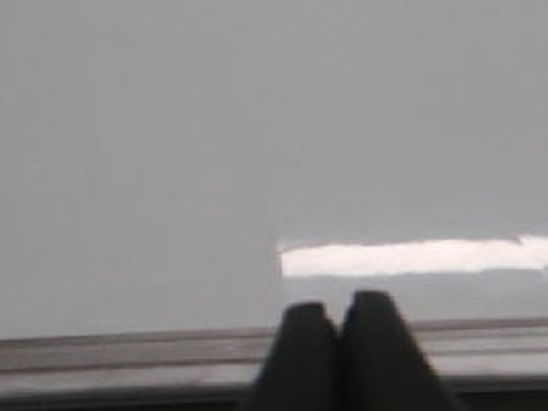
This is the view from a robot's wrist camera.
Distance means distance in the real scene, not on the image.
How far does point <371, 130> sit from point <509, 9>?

about 6.0 centimeters

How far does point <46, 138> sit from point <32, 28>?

about 3.8 centimeters

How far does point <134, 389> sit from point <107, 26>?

about 11.8 centimeters

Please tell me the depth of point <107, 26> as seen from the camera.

about 34.4 centimeters

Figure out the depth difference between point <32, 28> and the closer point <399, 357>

about 24.9 centimeters

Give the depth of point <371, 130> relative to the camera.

about 32.8 centimeters

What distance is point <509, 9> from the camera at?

about 32.3 centimeters

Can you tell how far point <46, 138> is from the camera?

about 34.4 centimeters

